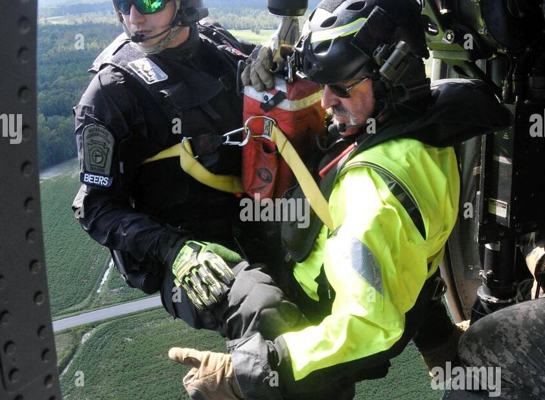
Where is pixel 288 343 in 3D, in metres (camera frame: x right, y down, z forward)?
(0.05, 0.40, 2.09)

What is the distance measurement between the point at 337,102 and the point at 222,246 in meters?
0.77

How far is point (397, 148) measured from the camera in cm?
228

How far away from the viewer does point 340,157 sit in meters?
2.47

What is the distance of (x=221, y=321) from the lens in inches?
103

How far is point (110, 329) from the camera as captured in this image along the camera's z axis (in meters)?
4.97

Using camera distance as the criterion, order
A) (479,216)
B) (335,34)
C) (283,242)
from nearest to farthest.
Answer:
(335,34) < (283,242) < (479,216)

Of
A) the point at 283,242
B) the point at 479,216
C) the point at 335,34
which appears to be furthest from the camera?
the point at 479,216

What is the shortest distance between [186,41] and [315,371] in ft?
5.46

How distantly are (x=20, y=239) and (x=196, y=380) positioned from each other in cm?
128

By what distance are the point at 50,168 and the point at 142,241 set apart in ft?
12.3

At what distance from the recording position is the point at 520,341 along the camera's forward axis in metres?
2.61

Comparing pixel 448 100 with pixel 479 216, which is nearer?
pixel 448 100

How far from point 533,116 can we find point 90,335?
3165 mm

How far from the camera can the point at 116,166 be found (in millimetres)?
3010

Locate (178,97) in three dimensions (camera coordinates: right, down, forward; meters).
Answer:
(-0.37, -0.41, 3.05)

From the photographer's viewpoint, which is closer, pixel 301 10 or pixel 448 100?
pixel 448 100

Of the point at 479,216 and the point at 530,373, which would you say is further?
the point at 479,216

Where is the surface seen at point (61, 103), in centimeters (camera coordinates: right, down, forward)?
(-130, -60, 472)

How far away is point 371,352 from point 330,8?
1084 millimetres

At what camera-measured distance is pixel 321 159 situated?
2.72 m

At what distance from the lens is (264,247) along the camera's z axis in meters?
3.13

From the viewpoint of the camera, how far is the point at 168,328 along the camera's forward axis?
4.96 metres
